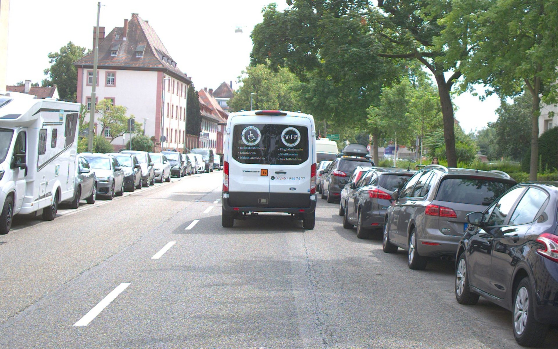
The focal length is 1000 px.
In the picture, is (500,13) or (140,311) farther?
(500,13)

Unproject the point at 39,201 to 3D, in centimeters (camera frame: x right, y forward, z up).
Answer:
(-489, 2051, -62)

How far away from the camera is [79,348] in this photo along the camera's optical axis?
26.2ft

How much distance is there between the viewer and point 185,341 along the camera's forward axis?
8.22 m

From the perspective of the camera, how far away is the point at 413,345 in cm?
841

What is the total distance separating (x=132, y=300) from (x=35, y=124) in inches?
410

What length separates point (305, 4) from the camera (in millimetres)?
36930

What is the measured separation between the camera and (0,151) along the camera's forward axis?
2034cm

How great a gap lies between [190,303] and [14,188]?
31.1 feet

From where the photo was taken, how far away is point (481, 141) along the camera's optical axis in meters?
69.5

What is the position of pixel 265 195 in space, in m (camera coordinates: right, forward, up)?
(-0.24, 20.04, -0.49)

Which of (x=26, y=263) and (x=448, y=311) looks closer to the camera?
(x=448, y=311)

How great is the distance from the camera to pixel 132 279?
40.8ft

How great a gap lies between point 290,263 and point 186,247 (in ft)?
9.88

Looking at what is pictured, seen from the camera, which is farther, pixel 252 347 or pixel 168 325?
pixel 168 325

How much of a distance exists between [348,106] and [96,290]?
5663 cm

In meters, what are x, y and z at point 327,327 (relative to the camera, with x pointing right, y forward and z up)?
(0.45, 8.92, -1.39)

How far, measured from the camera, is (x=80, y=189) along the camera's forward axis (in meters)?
24.7

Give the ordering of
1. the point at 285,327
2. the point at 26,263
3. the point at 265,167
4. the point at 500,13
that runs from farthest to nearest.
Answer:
1. the point at 500,13
2. the point at 265,167
3. the point at 26,263
4. the point at 285,327

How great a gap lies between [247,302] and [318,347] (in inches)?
99.7

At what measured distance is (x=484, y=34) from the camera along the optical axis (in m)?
26.7

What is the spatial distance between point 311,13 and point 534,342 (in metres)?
29.0

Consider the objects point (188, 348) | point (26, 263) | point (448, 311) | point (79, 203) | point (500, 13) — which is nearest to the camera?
point (188, 348)
